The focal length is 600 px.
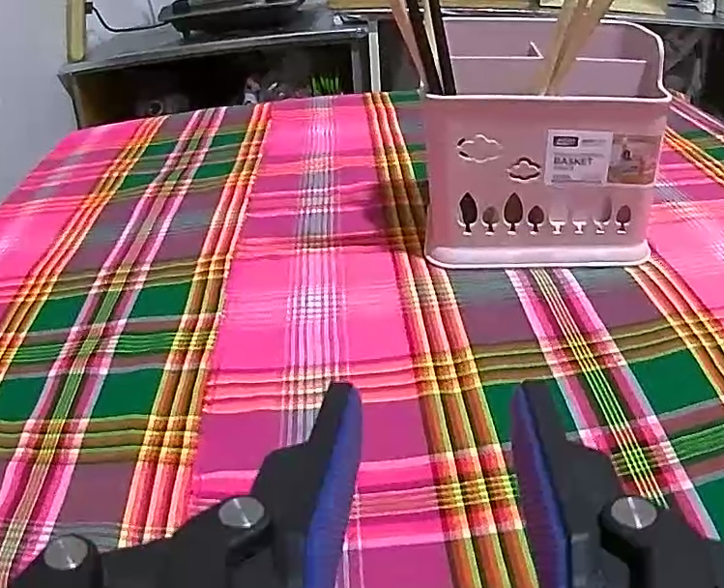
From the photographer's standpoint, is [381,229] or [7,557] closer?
[7,557]

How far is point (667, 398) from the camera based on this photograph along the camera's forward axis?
253mm

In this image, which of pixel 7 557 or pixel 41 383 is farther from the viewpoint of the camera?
pixel 41 383

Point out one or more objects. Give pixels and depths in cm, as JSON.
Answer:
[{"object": "pink utensil basket", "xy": [544, 176], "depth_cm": 32.6}, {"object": "plaid tablecloth", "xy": [269, 316], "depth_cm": 33.7}]

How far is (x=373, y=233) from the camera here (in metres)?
0.41

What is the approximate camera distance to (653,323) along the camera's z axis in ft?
0.97

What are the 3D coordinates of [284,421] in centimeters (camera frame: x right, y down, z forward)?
(-3.6, 5.9, 27.2)

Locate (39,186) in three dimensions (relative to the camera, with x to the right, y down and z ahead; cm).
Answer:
(-33.1, -10.1, 53.4)

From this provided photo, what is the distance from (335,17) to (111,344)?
43.21 inches

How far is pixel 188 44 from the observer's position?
3.869ft

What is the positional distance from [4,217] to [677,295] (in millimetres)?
552

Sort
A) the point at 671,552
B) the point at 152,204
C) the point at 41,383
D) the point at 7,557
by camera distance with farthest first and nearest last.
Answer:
1. the point at 152,204
2. the point at 41,383
3. the point at 7,557
4. the point at 671,552

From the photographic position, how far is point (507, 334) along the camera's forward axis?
1.004 feet

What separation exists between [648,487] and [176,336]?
0.832 feet

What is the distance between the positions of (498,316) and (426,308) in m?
0.04

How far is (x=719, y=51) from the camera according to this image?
140.1 centimetres

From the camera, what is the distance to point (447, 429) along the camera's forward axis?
25.9cm

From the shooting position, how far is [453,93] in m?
0.31
